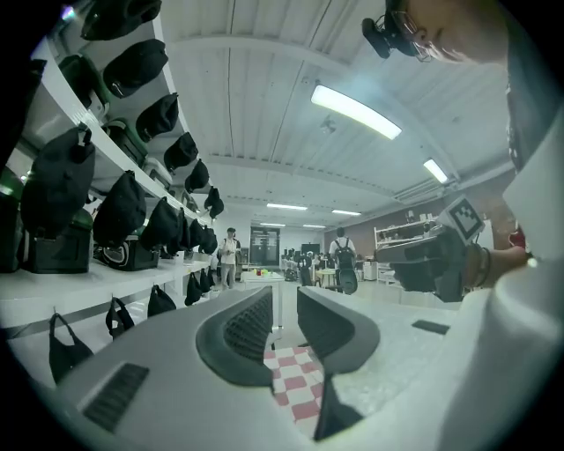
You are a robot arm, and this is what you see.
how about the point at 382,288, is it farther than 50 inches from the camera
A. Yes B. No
A
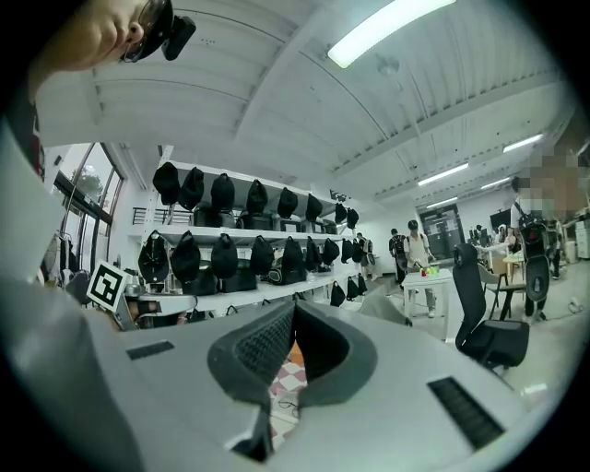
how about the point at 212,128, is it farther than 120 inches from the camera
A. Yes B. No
B
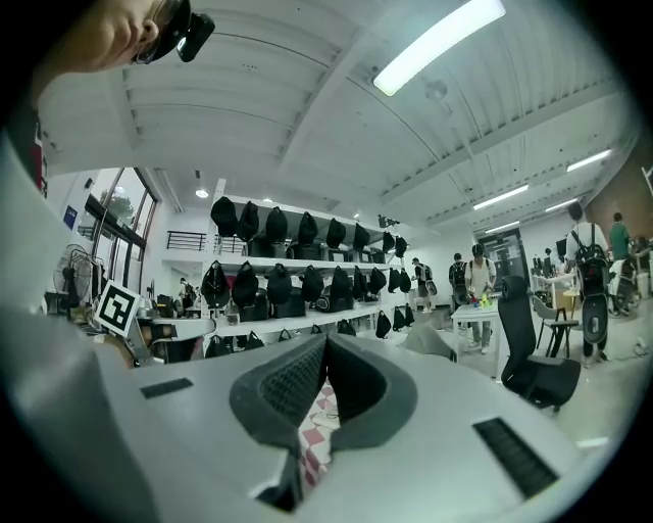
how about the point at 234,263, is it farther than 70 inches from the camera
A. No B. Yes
A
